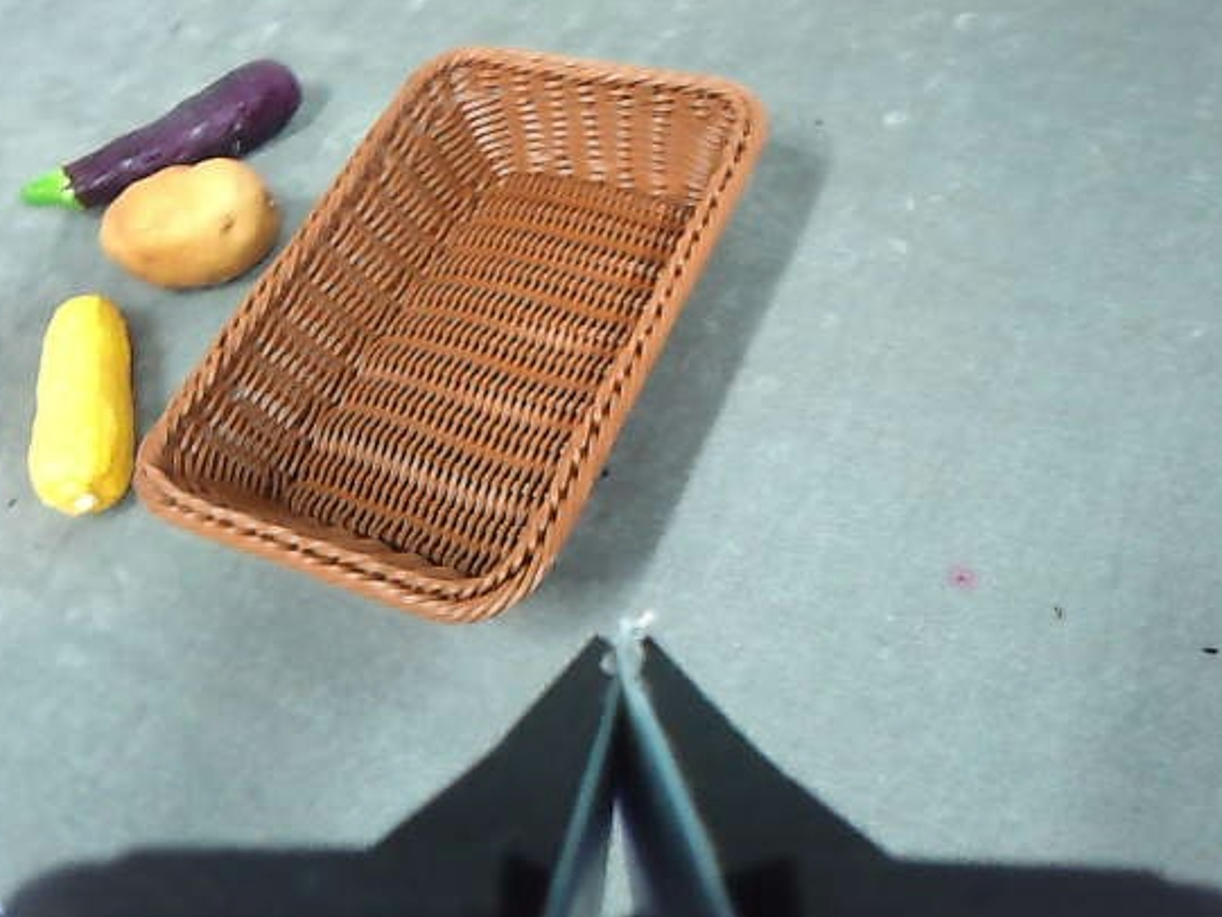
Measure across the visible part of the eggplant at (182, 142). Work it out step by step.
Physical size ≈ 15.3 cm
Endpoints: (66, 206), (296, 80)
Apparent size = sqrt((296 - 66)^2 + (206 - 80)^2) = 262 px
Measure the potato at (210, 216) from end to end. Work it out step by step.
Physical size ≈ 8.6 cm
Endpoints: (118, 263), (266, 189)
Apparent size = sqrt((266 - 118)^2 + (263 - 189)^2) = 165 px
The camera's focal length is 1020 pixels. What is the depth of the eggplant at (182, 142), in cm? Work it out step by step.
Depth = focal length * physical size / apparent size = 1020 * 15.3 / 262 = 59.6 cm
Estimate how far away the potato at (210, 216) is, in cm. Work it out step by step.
Depth = focal length * physical size / apparent size = 1020 * 8.6 / 165 = 53.2 cm
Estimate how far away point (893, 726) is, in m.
0.379
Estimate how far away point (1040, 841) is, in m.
0.352
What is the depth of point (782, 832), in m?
0.082
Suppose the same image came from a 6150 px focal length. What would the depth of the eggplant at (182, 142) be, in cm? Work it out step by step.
Depth = focal length * physical size / apparent size = 6150 * 15.3 / 262 = 359.1 cm
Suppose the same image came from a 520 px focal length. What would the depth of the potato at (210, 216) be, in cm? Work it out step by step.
Depth = focal length * physical size / apparent size = 520 * 8.6 / 165 = 27.1 cm
